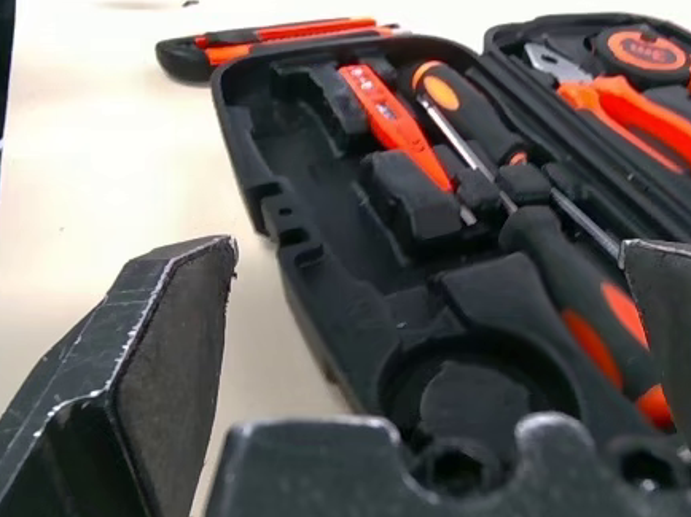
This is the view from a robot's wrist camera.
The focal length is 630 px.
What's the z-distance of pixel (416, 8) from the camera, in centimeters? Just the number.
41.8
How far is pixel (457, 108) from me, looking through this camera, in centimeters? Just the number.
29.1
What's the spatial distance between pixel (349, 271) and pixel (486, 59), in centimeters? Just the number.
16.1
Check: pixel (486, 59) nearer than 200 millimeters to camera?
no
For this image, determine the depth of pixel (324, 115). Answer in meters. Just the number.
0.297
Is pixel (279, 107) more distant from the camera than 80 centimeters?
no
